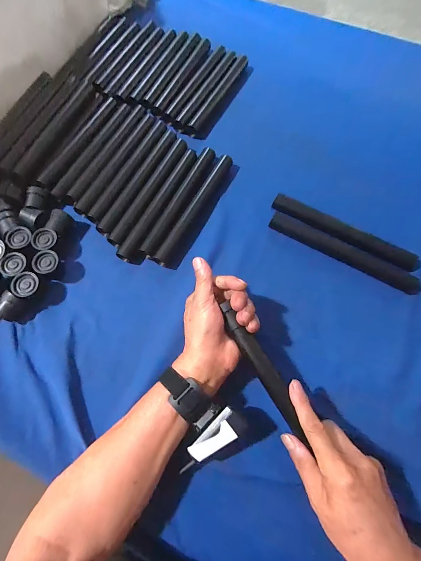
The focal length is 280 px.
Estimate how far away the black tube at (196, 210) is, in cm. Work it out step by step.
Opposite edges: (230, 157), (159, 264)
True size ≈ 20.6 cm
Size in the image = √((230 − 159)² + (264 − 157)²) = 128 px
Distance from the camera = focal length × true size ÷ size in the image = 280 × 20.6 ÷ 128 = 45.1 cm
